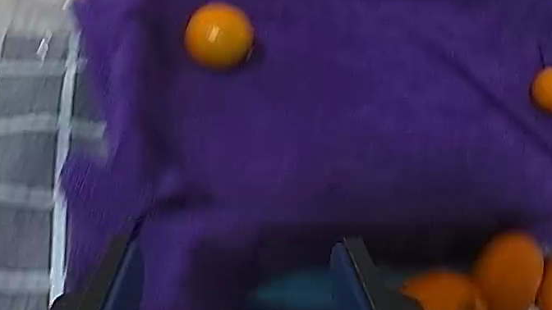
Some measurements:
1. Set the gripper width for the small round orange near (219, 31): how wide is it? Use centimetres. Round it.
~4cm
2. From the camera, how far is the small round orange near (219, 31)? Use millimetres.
~254mm
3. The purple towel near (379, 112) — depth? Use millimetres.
~270mm
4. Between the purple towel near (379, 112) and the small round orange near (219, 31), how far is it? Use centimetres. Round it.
~10cm
